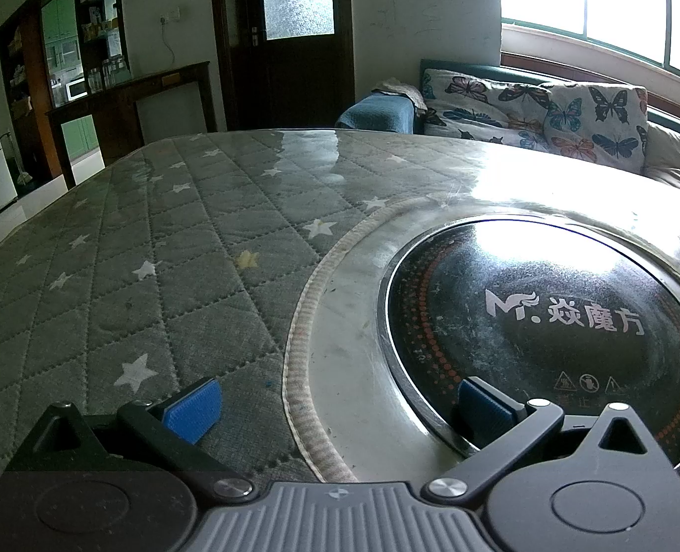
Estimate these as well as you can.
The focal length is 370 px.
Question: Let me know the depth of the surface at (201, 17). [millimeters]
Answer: About 1822 millimeters.

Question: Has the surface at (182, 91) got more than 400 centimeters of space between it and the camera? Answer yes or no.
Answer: No.

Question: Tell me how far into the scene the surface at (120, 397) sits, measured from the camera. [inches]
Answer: About 6.0 inches.

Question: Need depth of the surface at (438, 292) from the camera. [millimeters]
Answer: About 214 millimeters.

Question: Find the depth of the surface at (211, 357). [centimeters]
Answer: About 17.6 centimeters.

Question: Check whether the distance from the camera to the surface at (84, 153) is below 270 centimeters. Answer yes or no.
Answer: No.

